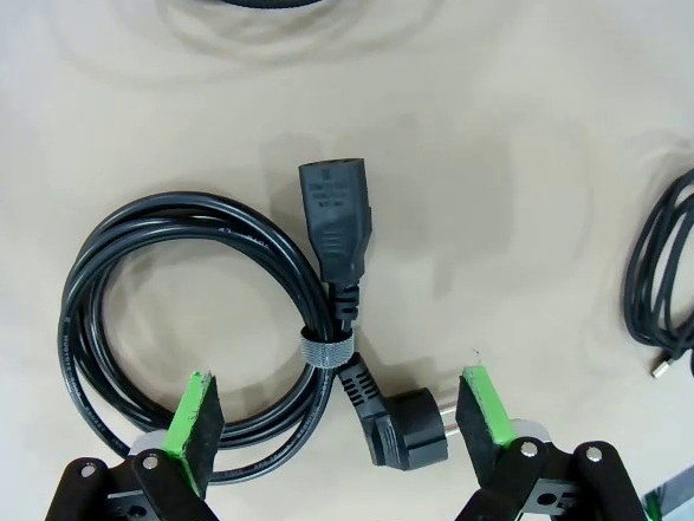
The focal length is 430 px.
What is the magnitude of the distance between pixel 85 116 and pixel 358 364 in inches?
6.03

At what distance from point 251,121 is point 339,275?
6.8cm

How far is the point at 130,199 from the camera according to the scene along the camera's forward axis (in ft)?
0.515

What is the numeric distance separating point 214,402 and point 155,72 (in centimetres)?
12.4

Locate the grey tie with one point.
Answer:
(326, 350)

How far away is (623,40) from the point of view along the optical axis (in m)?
0.166

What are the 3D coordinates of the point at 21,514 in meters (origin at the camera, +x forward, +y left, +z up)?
(0.201, 0.232, -0.181)

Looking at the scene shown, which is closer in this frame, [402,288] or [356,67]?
[356,67]

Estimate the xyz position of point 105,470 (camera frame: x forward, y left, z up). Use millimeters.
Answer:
(86, 60, -52)

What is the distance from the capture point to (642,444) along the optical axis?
0.264 meters

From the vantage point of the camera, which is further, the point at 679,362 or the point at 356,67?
the point at 679,362

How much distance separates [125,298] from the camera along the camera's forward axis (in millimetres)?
169

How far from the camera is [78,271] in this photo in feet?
0.476

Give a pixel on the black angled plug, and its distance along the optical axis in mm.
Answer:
(406, 431), 175 mm

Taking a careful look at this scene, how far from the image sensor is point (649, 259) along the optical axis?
191mm

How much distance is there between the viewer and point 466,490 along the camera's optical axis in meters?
0.238

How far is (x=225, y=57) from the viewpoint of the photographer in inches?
5.78

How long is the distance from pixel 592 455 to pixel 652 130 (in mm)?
184

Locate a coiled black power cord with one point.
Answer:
[200,214]
